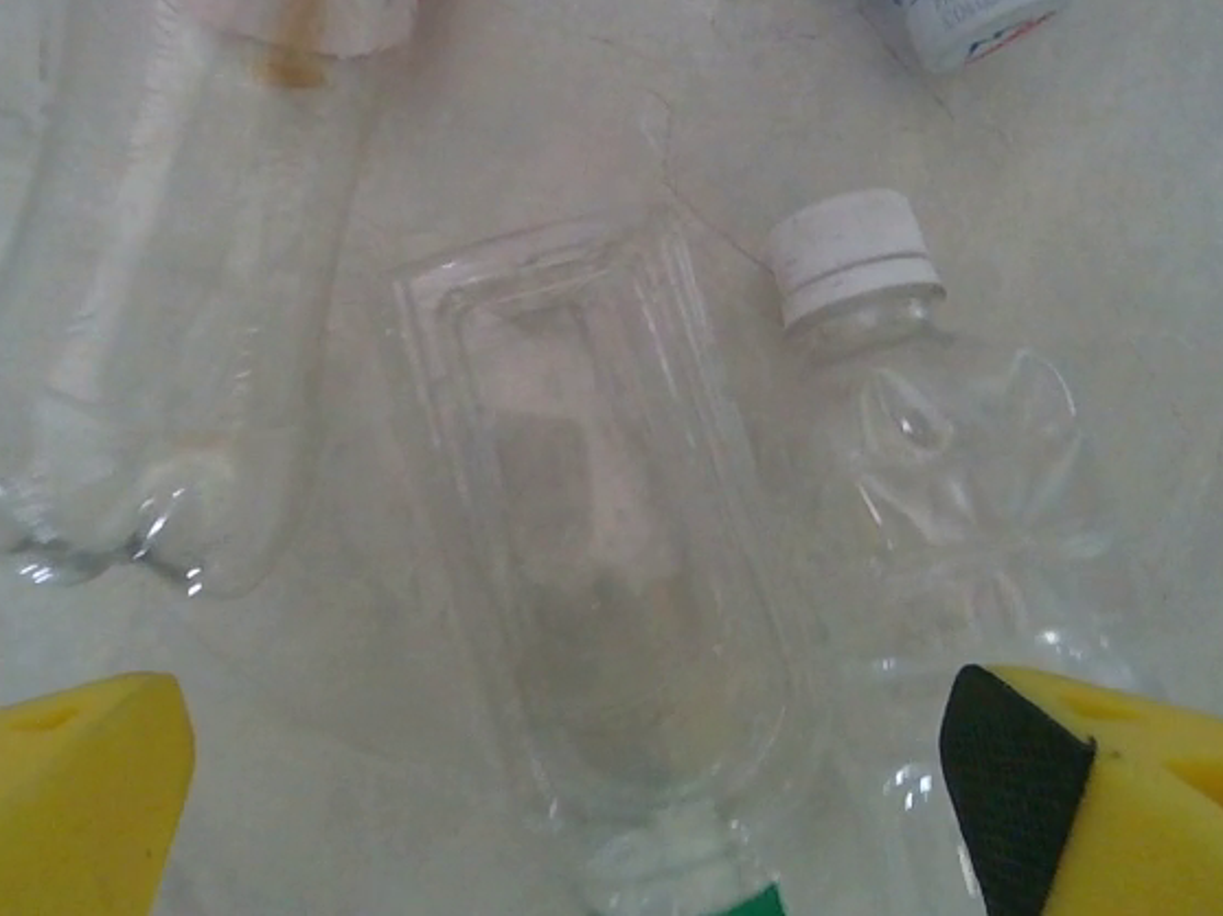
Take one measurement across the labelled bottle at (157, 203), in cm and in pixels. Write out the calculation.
Real span ≈ 6.7 cm
Endpoints: (36, 176), (337, 245)
Apparent span = √((337 - 36)² + (245 - 176)²) = 309 px
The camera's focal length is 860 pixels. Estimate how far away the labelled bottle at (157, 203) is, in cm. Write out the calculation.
Distance from the camera = focal length × real span / apparent span = 860 × 6.7 / 309 = 18.6 cm
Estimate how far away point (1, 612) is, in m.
0.176
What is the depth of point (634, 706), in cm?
18.8
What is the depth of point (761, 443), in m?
0.198
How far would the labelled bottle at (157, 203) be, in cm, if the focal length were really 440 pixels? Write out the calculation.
Distance from the camera = focal length × real span / apparent span = 440 × 6.7 / 309 = 9.5 cm
